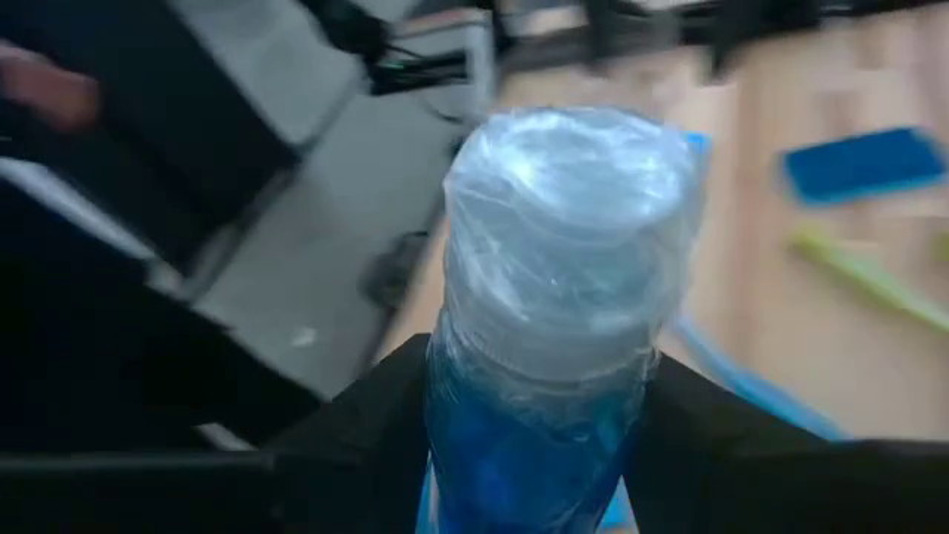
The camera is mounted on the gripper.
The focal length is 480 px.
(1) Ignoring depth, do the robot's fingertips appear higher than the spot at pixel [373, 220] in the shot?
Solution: nope
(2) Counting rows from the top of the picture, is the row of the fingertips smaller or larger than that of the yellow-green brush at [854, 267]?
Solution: larger
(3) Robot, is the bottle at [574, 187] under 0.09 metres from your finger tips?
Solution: yep
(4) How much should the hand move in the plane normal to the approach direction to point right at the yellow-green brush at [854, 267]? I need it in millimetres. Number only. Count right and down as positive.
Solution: (281, 69)
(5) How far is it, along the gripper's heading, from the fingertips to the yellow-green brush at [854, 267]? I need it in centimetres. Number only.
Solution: 24.3
